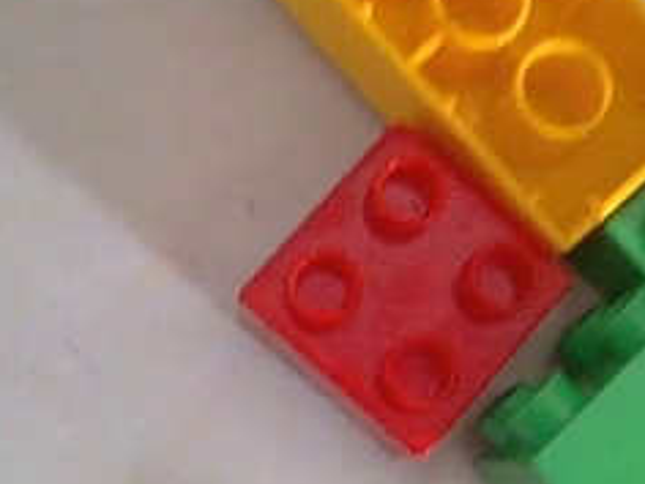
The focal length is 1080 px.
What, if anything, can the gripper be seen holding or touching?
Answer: Nothing; no gripper is visible
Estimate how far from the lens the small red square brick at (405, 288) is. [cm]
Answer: 14
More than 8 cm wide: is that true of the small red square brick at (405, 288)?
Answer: no
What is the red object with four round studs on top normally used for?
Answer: Building things in play
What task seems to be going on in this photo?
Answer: Unclear; perhaps picking up or sorting toy bricks
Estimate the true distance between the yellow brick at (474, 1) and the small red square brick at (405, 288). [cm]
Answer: 4
